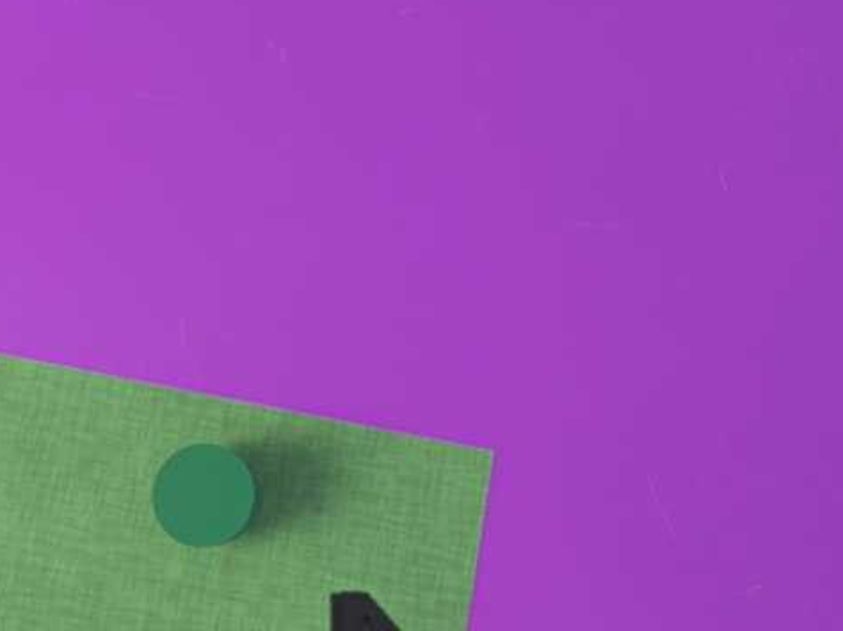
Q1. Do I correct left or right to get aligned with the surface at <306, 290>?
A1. right

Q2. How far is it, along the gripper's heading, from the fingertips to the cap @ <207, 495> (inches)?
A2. 5.3

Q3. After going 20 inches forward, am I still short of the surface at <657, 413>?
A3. no

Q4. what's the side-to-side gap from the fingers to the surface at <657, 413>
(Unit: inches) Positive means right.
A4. +6.2

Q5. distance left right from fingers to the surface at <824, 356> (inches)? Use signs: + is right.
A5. +8.7

